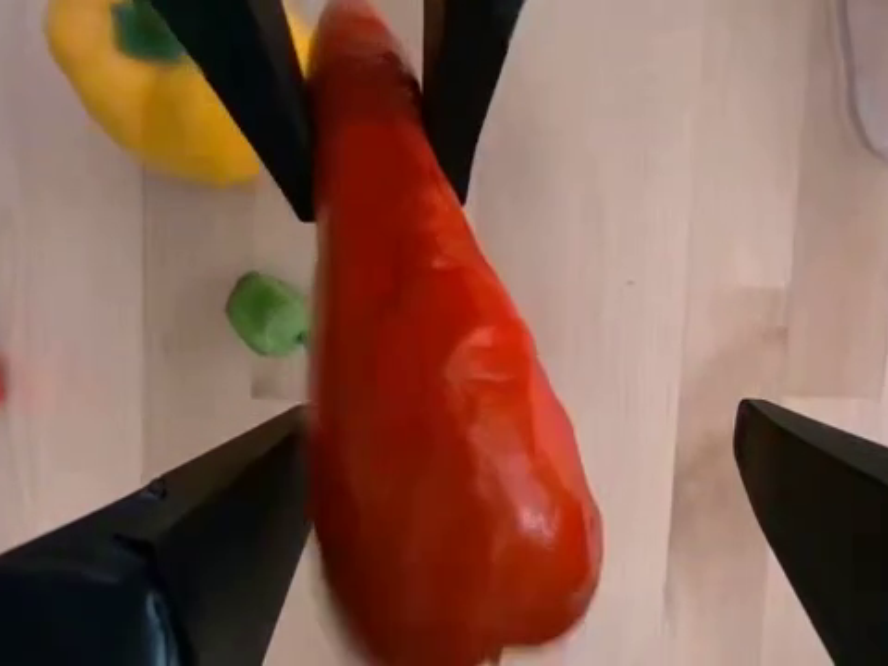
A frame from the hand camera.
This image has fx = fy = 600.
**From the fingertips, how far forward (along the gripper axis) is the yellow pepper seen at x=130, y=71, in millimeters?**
91 millimeters.

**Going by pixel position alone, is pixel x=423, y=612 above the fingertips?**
No.

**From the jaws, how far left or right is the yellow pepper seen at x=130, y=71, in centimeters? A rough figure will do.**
Looks like 11 centimeters left.

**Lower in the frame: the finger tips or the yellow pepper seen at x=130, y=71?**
The finger tips are lower in the frame.

